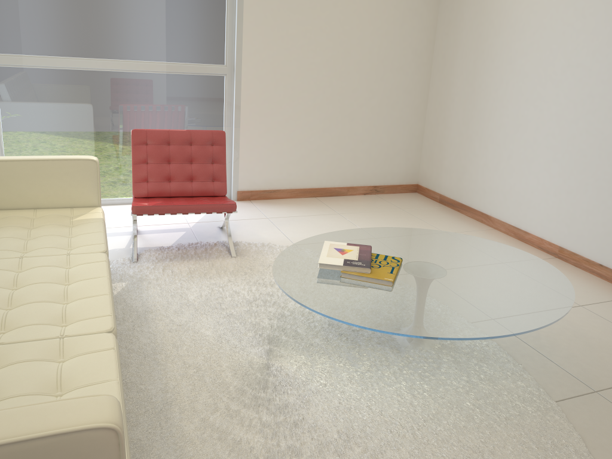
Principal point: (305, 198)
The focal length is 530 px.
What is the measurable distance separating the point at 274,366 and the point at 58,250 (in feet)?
3.89

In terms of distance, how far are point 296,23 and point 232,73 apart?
756 millimetres

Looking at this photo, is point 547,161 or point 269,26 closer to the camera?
point 547,161

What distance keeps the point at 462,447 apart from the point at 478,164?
3356 millimetres

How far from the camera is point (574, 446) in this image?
2079 mm

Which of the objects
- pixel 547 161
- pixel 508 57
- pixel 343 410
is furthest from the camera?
pixel 508 57

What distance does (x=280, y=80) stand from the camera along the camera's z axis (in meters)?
4.99

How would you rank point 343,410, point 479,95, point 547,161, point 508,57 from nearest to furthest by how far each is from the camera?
point 343,410
point 547,161
point 508,57
point 479,95

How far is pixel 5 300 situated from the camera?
2056 mm

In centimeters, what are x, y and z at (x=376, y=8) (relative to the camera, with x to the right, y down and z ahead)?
(68, -185, 516)

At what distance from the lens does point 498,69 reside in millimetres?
4665

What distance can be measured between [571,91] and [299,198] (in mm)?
2614

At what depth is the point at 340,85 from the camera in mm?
5239

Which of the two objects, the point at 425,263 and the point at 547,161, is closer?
the point at 425,263

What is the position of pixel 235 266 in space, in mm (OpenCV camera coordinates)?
(-477, 462, 3597)

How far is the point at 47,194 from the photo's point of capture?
3141 mm

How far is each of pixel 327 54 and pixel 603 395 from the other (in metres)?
3.70

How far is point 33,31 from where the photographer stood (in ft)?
13.8

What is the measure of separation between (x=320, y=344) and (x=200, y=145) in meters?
1.96

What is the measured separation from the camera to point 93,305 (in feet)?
6.73

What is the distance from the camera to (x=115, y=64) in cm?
448

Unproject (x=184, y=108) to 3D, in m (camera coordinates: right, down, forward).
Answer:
(-1.10, -0.81, 4.80)

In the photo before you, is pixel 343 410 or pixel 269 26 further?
pixel 269 26
